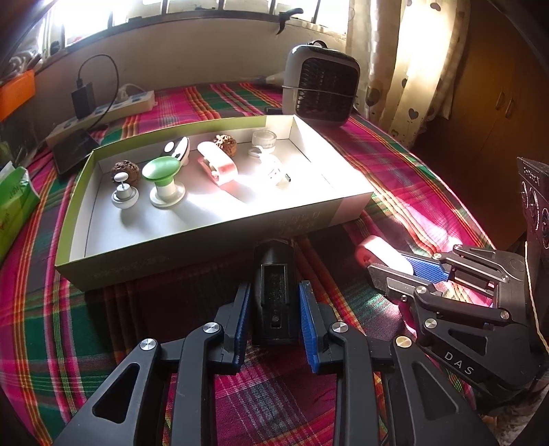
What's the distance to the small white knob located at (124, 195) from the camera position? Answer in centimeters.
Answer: Approximately 14.1 centimetres
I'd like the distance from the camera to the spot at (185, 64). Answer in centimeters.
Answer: Approximately 36.4 centimetres
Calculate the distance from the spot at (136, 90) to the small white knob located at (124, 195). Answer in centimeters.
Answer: Approximately 38.7 centimetres
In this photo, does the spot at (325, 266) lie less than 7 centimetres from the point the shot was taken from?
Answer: No
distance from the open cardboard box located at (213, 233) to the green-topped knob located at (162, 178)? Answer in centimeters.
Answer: Approximately 6.7 centimetres
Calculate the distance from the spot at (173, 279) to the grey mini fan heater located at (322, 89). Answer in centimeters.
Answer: Approximately 30.3 centimetres
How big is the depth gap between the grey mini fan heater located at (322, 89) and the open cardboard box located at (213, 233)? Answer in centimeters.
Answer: Approximately 13.3 centimetres
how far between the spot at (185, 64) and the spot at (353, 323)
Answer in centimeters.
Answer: Approximately 60.2 centimetres
